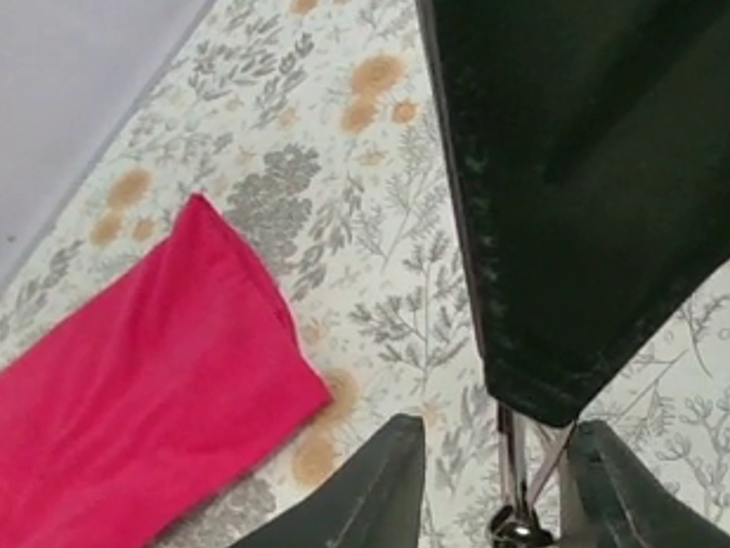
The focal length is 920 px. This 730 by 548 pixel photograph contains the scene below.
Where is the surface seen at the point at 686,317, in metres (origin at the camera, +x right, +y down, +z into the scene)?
(0.178, 0.024, 0.491)

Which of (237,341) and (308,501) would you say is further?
(237,341)

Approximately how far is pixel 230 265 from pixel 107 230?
0.157 meters

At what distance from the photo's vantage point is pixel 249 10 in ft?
2.810

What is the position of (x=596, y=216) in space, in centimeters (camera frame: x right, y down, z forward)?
(2.6, -0.7, 10.2)

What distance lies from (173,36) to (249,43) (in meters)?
0.100

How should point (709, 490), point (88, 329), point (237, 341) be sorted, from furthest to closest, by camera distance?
1. point (88, 329)
2. point (237, 341)
3. point (709, 490)

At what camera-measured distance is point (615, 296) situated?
10.8 cm

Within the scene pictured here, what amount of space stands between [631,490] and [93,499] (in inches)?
20.57

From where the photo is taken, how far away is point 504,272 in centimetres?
10.5

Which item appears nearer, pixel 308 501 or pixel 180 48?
pixel 308 501

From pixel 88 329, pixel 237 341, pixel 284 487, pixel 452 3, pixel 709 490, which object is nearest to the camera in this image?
pixel 452 3

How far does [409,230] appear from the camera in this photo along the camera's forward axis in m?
0.618

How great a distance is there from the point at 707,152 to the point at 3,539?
1.891 feet

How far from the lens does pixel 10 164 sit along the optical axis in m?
0.797

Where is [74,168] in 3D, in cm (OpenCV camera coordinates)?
(-24.4, -8.8, 83.6)

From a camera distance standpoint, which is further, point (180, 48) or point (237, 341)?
point (180, 48)

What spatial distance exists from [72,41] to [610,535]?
80.7 centimetres

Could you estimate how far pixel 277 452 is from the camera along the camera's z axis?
1.842ft

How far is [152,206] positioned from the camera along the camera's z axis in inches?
29.64

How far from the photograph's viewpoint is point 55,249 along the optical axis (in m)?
0.775

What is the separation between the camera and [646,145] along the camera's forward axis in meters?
0.098

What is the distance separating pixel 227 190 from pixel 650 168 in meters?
0.640
